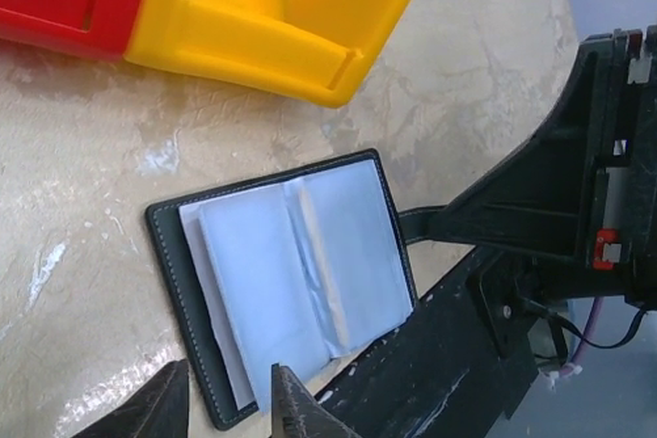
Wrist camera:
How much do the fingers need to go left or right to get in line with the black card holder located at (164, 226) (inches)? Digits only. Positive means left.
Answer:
+1.2
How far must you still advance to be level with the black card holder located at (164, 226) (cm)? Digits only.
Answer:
8.4
